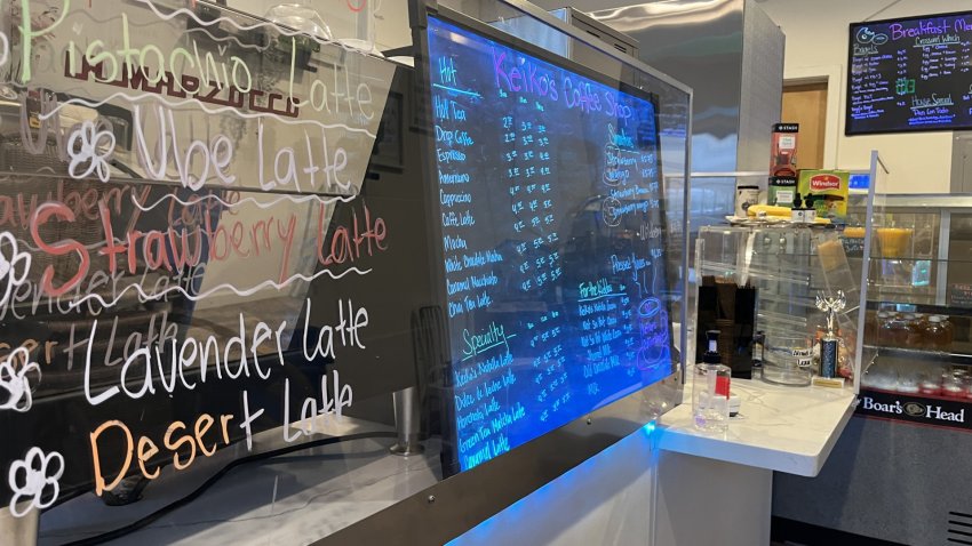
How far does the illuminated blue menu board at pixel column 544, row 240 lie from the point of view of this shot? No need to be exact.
1.5 meters
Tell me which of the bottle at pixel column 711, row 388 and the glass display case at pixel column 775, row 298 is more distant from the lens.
The glass display case
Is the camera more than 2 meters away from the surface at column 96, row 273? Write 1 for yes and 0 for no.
0
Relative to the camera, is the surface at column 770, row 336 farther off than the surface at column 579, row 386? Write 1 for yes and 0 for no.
1
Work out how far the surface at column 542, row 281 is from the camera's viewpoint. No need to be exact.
1.5 meters
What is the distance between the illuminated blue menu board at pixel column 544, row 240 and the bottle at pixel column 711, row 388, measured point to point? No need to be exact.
0.7 meters
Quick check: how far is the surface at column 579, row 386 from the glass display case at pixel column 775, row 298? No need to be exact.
1.2 meters
